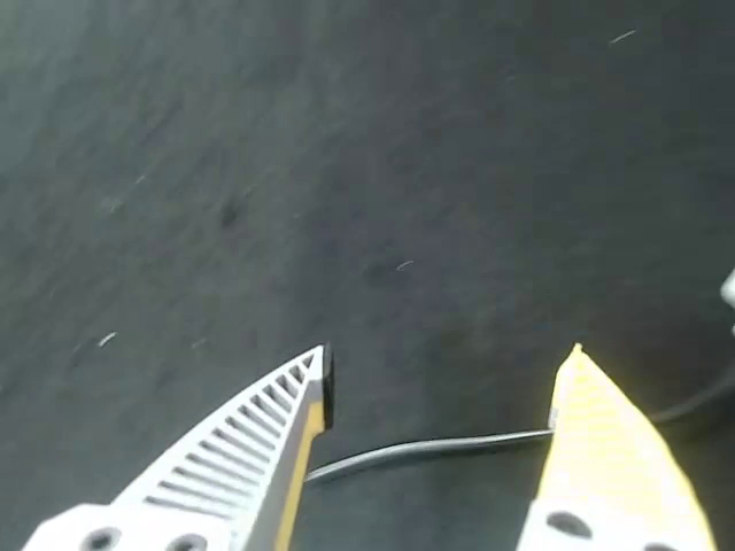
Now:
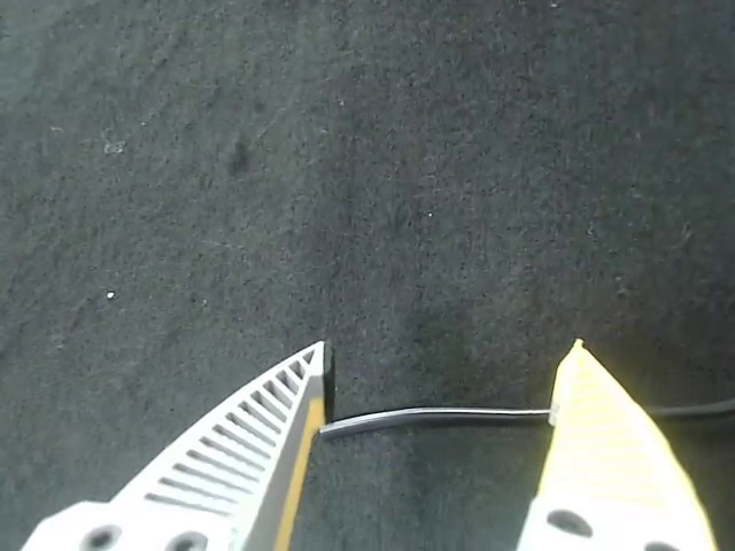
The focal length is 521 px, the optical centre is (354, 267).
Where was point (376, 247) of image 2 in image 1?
[369, 287]
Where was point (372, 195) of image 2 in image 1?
[366, 240]
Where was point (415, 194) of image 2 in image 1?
[403, 239]
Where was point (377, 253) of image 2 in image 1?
[370, 292]
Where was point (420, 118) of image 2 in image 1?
[409, 172]
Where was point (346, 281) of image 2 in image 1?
[341, 318]
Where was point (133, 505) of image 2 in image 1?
on the gripper
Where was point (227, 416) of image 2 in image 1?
on the gripper
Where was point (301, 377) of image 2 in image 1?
on the gripper
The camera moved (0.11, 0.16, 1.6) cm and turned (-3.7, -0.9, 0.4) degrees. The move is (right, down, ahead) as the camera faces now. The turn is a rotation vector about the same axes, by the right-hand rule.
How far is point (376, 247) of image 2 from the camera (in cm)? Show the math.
Match in image 1: (369, 287)
Lens distortion: small
With the camera's turn undone = (369, 287) rotated by (3.7, 0.9, -0.4) degrees = (377, 253)
Shift in y = 253 - 247 = 6 px, too small to triangulate
Depth by eye ≈ 16.0 cm
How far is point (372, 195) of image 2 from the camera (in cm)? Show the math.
Match in image 1: (366, 240)
Lens distortion: small
With the camera's turn undone = (366, 240) rotated by (3.7, 0.9, -0.4) degrees = (374, 206)
Shift in y = 206 - 195 = 11 px
Pixels from centre = 206 - 267 = -61 px
Depth = (focal length × move down - pixels from centre × move ahead) / shift = (521 × 0.16 - (-61) × 1.6) / 11 = (83.36 - (-97.6)) / 11 = 180.96 / 11 = 16.5 cm
